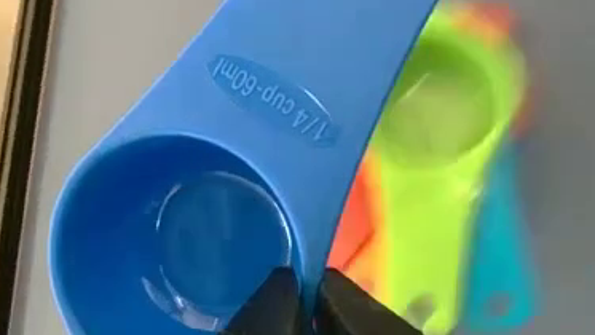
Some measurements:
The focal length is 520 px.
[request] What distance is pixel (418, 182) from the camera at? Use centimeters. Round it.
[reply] 21 cm
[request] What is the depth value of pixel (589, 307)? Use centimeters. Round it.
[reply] 24 cm
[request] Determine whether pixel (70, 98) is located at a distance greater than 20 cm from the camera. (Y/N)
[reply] Y
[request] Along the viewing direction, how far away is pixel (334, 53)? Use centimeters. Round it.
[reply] 11 cm
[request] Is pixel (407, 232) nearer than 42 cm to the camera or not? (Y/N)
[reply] Y
